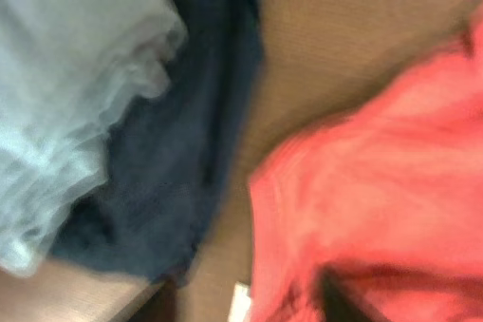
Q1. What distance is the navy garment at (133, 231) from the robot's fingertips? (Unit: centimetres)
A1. 12.5 centimeters

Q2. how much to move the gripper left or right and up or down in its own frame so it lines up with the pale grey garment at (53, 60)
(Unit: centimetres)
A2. 9.9 centimeters left, 5.5 centimeters up

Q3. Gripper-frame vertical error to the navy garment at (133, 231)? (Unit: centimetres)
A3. 4.8 centimeters down

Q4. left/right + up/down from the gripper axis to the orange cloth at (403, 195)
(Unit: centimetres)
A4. 10.6 centimeters right, 3.6 centimeters down

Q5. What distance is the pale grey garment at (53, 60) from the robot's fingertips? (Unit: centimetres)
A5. 14.5 centimeters

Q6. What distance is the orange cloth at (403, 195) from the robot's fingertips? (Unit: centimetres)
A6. 15.9 centimeters

